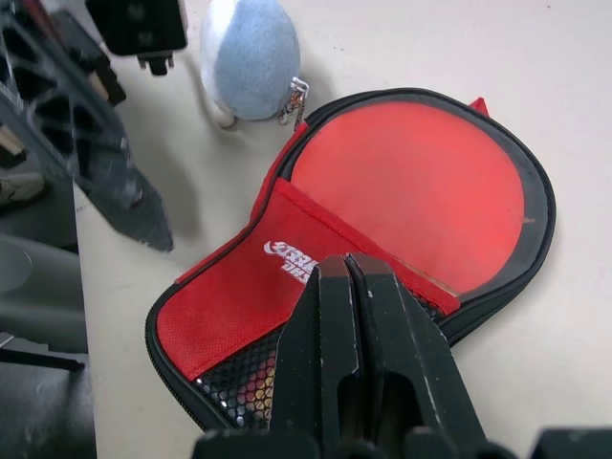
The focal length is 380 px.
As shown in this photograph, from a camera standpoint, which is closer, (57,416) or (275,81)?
(275,81)

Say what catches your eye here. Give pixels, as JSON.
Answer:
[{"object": "table tennis paddle", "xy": [411, 186]}]

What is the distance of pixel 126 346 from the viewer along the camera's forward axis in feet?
0.626

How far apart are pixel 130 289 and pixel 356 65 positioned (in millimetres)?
242

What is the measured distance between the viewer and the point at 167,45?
182 mm

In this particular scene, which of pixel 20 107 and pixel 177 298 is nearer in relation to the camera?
pixel 20 107

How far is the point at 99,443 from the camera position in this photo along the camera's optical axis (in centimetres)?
16.9

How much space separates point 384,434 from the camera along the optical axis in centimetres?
6.2

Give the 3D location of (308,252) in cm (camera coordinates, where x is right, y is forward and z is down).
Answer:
(0.3, 18.3, 1.2)

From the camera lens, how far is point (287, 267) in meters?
0.183

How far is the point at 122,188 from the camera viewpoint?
5.10 inches

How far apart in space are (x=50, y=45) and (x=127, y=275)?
0.125 meters

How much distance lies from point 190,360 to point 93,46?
143mm

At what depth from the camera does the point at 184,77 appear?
282mm

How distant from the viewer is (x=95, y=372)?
185 millimetres

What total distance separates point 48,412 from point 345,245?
1.019m

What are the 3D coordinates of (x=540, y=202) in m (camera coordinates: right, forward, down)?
(0.139, 0.218, -0.015)

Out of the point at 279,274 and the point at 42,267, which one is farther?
the point at 42,267
